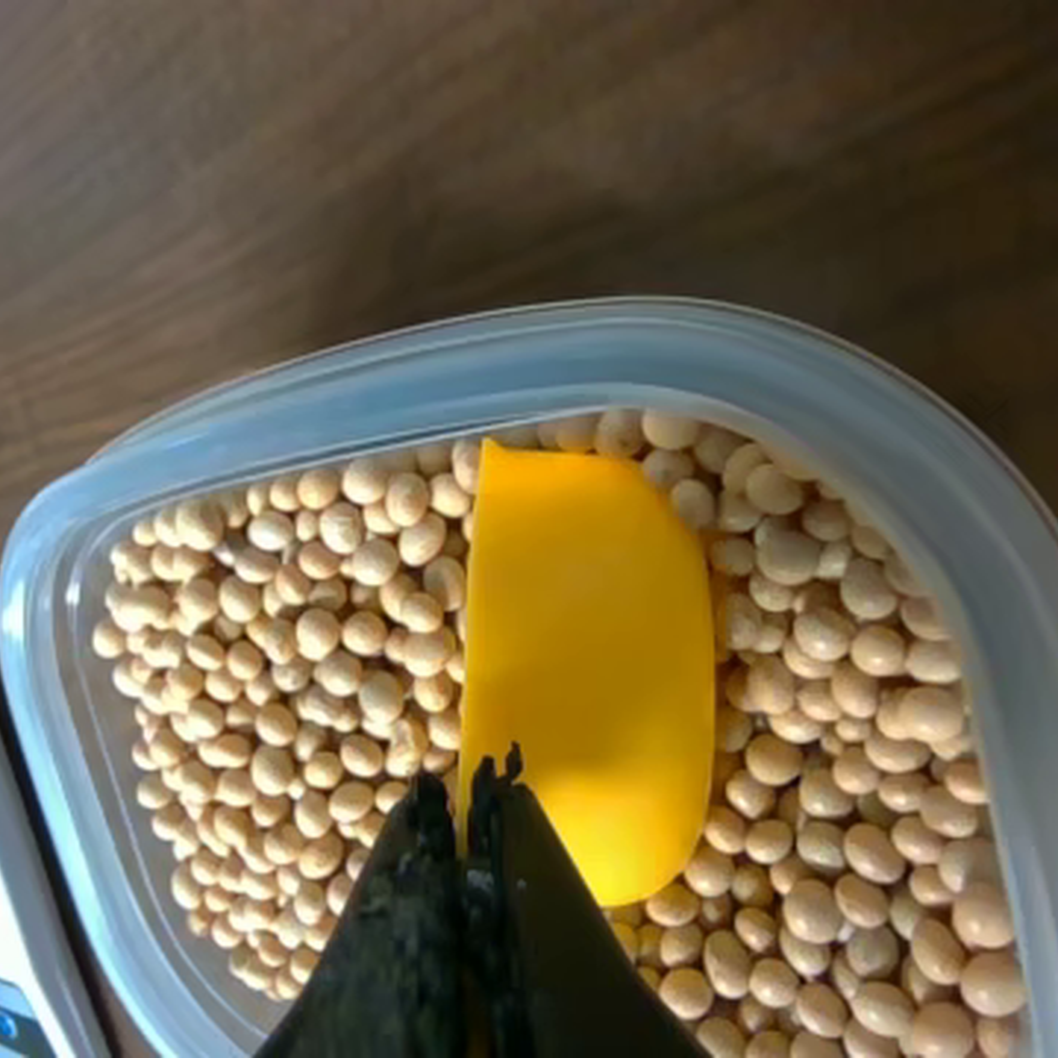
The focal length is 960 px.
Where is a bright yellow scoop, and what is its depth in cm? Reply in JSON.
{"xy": [592, 592], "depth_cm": 11.1}
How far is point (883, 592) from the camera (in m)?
0.102
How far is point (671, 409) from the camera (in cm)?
9.6
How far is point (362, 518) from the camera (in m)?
0.139
